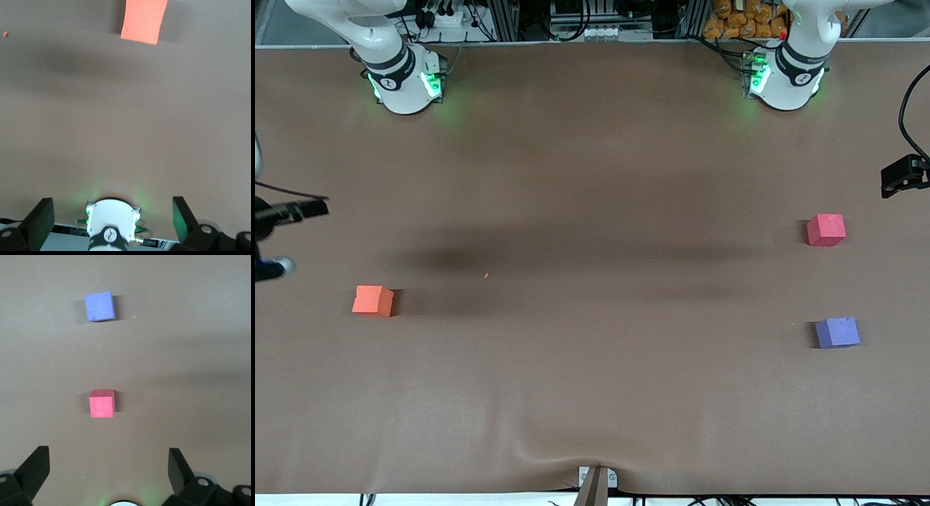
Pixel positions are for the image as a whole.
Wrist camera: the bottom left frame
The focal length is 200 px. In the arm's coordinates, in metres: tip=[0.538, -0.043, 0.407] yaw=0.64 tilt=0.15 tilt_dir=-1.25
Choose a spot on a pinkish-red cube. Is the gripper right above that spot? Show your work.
Pinkish-red cube: at (102, 404)
Spot straight below the gripper: (125, 370)
Offset right in the picture: about -0.059 m
Offset up in the picture: about -0.081 m
Picture right, in the arm's axes = (cos(yaw), sin(yaw)) = (cos(0.64), sin(0.64)) = (0.802, 0.597)
Picture up, in the arm's axes = (-sin(yaw), cos(yaw)) = (-0.597, 0.802)
Move = offset right * picture right + offset up * picture up = -0.059 * (0.802, 0.597) + (-0.081) * (-0.597, 0.802) = (0.001, -0.100) m
Target = tip + move = (0.538, -0.043) + (0.001, -0.100) = (0.539, -0.143) m
Distance to move = sqrt(0.001^2 + (-0.100)^2) = 0.100 m
Lined up (within 0.02 m)? 0.100 >= 0.02, so no
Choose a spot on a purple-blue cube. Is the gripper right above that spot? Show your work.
Purple-blue cube: at (99, 306)
Spot straight below the gripper: (125, 370)
Offset right in the picture: about -0.055 m
Offset up in the picture: about 0.164 m
Picture right, in the arm's axes = (cos(yaw), sin(yaw)) = (cos(0.64), sin(0.64)) = (0.802, 0.597)
Picture up, in the arm's axes = (-sin(yaw), cos(yaw)) = (-0.597, 0.802)
Move = offset right * picture right + offset up * picture up = -0.055 * (0.802, 0.597) + 0.164 * (-0.597, 0.802) = (-0.142, 0.099) m
Target = tip + move = (0.538, -0.043) + (-0.142, 0.099) = (0.396, 0.056) m
Distance to move = sqrt((-0.142)^2 + 0.099^2) = 0.173 m
Lined up (within 0.02 m)? 0.173 >= 0.02, so no
